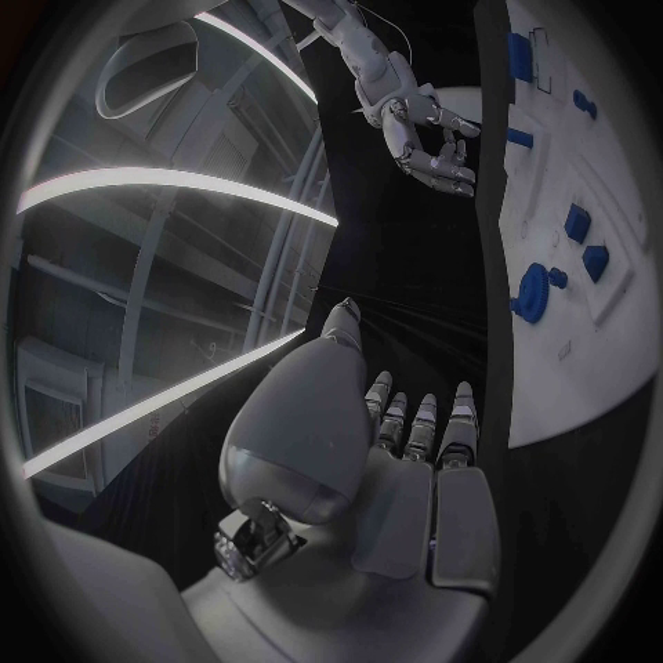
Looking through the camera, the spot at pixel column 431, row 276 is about 1.12 metres away.
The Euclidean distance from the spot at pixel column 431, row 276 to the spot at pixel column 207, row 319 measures 2.30 metres.
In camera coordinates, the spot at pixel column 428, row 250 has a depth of 1.20 metres.
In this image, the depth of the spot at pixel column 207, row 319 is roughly 1.93 metres.
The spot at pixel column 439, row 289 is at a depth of 1.06 metres.
